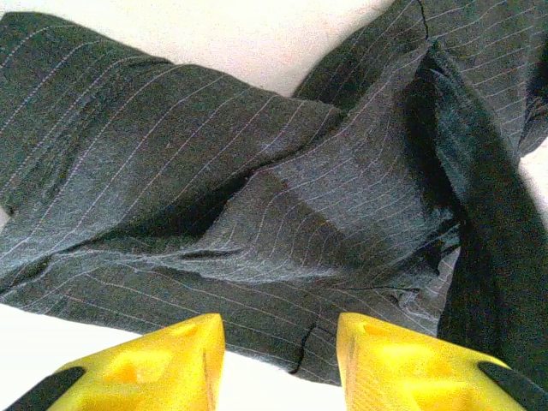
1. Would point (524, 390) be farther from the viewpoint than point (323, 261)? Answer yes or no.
no
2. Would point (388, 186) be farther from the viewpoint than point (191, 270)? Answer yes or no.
yes
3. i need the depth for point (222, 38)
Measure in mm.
154
